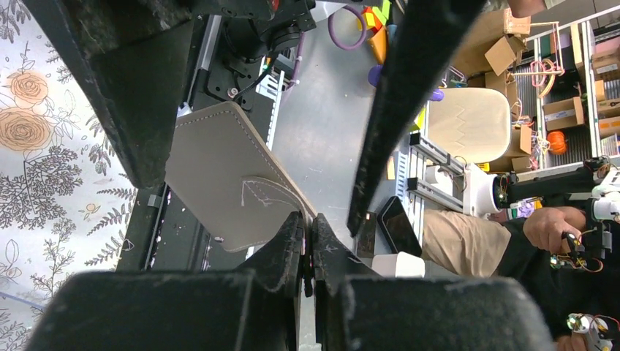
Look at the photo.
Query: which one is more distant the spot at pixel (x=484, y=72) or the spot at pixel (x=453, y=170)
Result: The spot at pixel (x=484, y=72).
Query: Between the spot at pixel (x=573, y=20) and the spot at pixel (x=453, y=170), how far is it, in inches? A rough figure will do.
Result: About 151 inches.
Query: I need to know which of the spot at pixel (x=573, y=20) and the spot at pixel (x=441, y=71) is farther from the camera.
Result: The spot at pixel (x=573, y=20).
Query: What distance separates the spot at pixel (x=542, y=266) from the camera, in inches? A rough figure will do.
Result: About 34 inches.
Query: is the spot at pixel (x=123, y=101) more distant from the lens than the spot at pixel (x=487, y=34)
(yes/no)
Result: No.
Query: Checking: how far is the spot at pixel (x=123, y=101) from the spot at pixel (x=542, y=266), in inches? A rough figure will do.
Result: About 42 inches.
